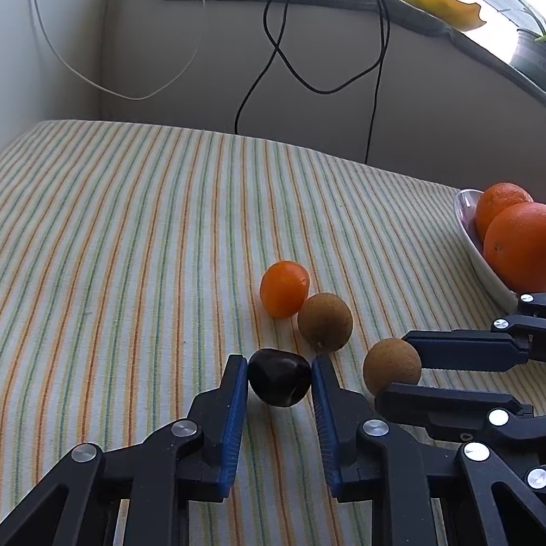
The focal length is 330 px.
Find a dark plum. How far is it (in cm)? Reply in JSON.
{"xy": [278, 377], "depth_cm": 11.7}
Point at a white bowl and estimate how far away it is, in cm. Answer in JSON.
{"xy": [477, 255], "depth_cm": 19.4}
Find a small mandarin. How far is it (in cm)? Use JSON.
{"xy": [284, 289], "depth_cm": 15.5}
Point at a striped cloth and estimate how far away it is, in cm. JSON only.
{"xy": [69, 244], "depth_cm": 15.4}
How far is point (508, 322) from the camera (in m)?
0.125
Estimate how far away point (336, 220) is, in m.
0.225
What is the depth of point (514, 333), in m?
0.122
